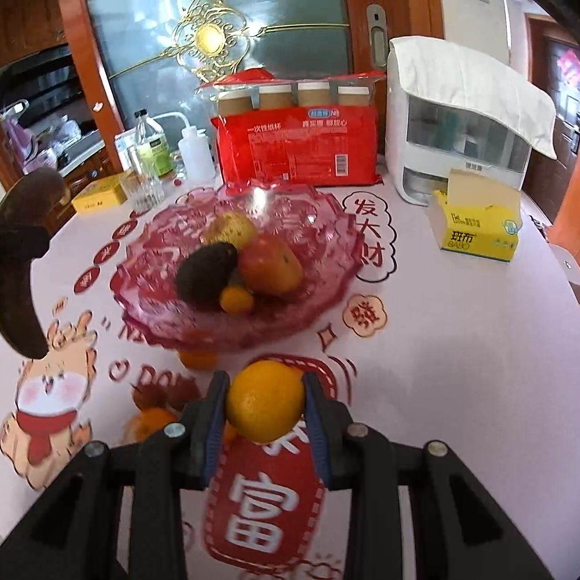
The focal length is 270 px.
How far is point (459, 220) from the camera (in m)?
0.287
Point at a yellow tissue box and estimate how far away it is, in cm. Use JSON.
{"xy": [475, 218], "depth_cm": 28.0}
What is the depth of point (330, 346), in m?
0.268
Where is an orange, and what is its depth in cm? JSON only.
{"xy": [264, 399], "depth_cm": 9.9}
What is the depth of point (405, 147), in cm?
32.0
